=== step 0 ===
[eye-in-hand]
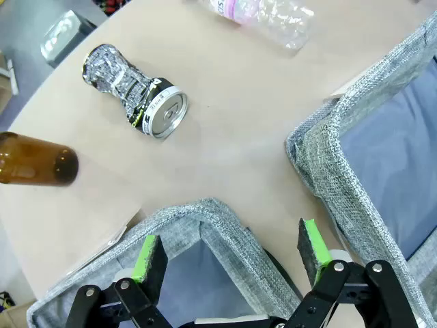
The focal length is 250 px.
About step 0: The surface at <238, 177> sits 0.250 m from the camera.
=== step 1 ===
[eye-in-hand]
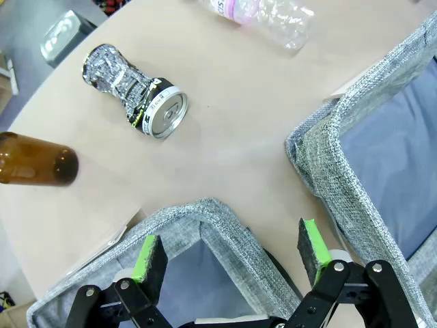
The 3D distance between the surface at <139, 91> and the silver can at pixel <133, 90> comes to 0.009 m.
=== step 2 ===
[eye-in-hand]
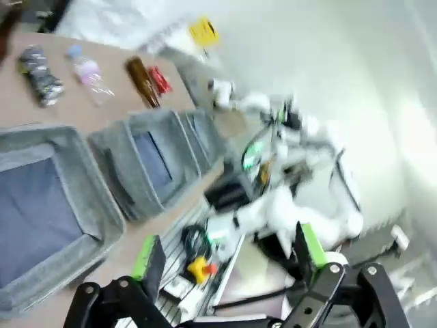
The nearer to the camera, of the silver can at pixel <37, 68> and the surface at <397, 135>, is the silver can at pixel <37, 68>.
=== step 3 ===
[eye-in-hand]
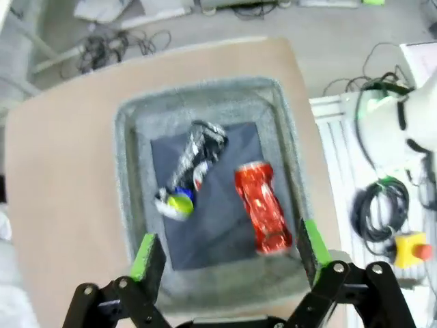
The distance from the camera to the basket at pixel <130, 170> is 0.308 m.
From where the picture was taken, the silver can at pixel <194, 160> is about 0.316 m away.
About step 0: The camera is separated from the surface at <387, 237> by 0.122 m.
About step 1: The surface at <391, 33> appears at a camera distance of 0.233 m.
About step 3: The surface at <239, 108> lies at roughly 0.358 m from the camera.
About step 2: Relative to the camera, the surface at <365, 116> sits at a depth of 2.816 m.
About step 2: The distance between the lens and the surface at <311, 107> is 2.985 m.
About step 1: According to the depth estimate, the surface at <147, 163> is 0.267 m from the camera.
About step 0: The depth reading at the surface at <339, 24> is 0.246 m.
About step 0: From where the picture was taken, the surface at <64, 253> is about 0.276 m away.
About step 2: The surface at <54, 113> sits 0.423 m from the camera.
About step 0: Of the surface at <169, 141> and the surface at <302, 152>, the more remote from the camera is the surface at <169, 141>.
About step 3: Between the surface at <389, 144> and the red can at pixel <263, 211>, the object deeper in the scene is the surface at <389, 144>.
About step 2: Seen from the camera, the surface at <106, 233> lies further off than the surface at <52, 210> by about 0.062 m.
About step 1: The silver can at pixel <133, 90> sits 0.230 m from the camera.
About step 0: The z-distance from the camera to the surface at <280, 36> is 0.256 m.
